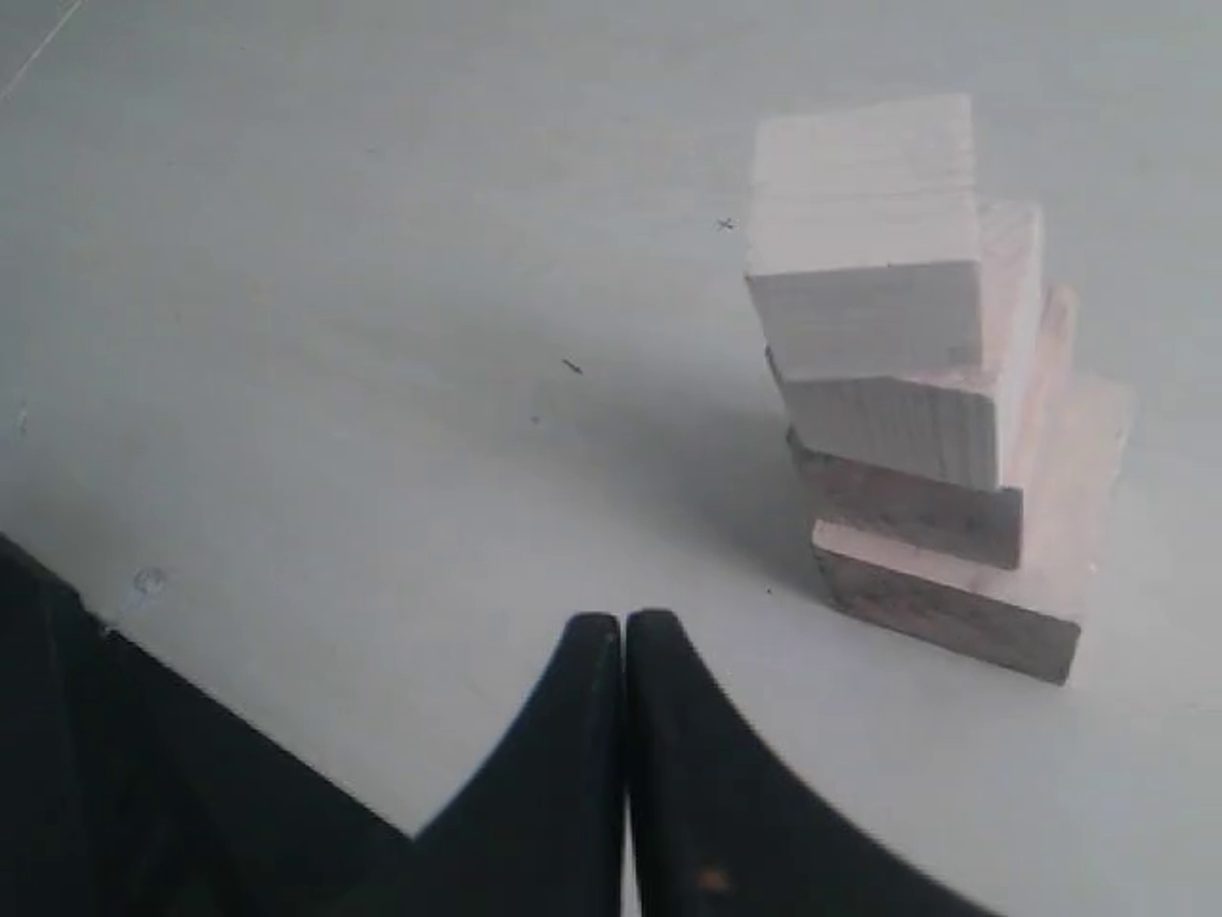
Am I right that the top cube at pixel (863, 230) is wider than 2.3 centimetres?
Yep.
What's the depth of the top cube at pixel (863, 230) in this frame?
Roughly 16.7 centimetres from the viewpoint.
